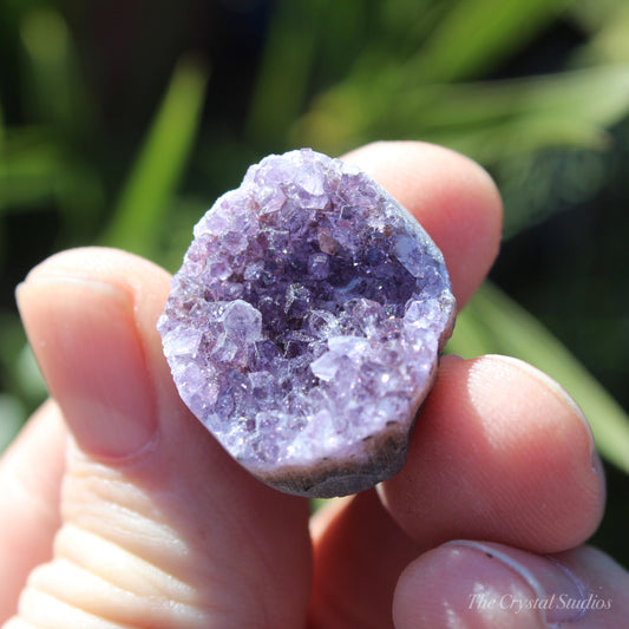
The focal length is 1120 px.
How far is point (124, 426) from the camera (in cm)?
11.0
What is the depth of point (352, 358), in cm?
9.6
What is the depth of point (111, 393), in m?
0.110
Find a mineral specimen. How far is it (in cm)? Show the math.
Position in the image: (309, 323)
Opposite edges: (302, 149), (316, 496)
Span in pixels = sqrt((316 - 302)^2 + (496 - 149)^2) = 347 px
Physical span: about 3.1 cm
Distance from the camera = focal length * physical span / span in pixels = 1120 * 3.1 / 347 = 10.0 cm
